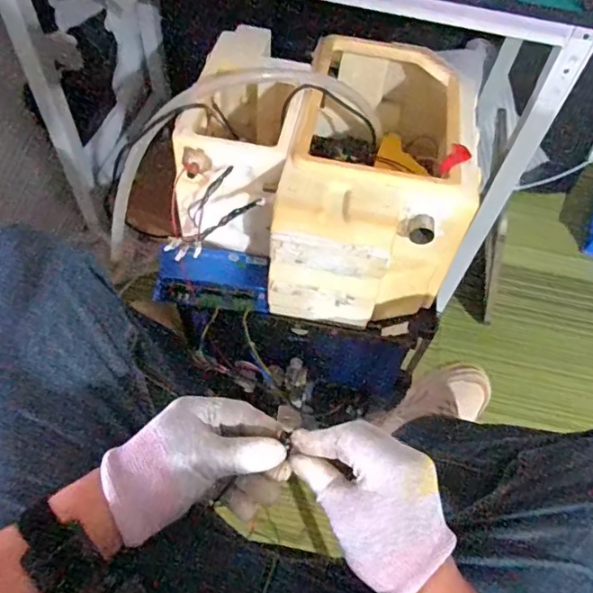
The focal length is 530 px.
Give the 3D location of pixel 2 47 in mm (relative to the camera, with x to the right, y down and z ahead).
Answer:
(-499, -423, 916)

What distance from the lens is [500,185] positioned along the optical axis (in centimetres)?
89.4

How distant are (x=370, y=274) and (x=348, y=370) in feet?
0.902

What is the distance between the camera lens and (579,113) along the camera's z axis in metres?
1.350

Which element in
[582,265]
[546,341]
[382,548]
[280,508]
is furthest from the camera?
[582,265]

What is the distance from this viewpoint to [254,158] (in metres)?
0.686

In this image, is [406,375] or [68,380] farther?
[406,375]

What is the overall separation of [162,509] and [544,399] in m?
1.016

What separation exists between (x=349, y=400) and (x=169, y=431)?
0.577m

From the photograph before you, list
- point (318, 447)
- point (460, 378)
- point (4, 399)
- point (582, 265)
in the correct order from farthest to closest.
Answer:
point (582, 265) > point (460, 378) > point (4, 399) > point (318, 447)

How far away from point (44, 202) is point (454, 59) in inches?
38.27

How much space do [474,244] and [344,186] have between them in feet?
1.545

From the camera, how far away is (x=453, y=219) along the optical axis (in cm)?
65.2

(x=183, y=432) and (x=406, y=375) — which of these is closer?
(x=183, y=432)

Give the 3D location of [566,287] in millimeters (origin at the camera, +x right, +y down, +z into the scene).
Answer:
(684, -23, 1331)

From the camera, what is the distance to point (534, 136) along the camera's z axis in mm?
814

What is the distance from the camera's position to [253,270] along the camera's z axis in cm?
79.4

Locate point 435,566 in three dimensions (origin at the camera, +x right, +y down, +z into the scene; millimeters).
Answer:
(85, 164, 321)

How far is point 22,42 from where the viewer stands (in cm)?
93.4

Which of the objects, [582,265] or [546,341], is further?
[582,265]

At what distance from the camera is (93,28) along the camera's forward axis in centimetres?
126.8

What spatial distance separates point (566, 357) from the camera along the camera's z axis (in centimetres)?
122.0

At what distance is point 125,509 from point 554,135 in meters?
1.465
